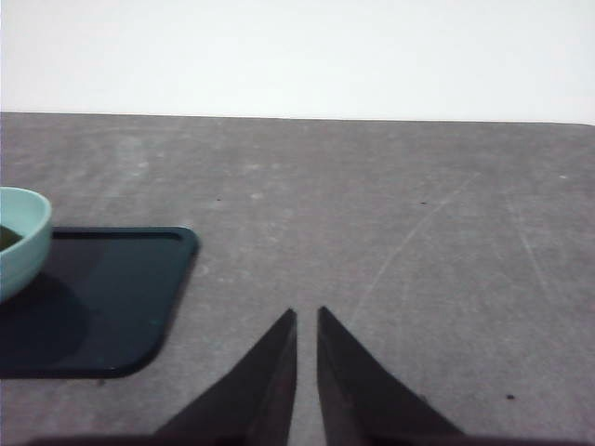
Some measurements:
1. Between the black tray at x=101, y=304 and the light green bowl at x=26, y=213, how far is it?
10.1 centimetres.
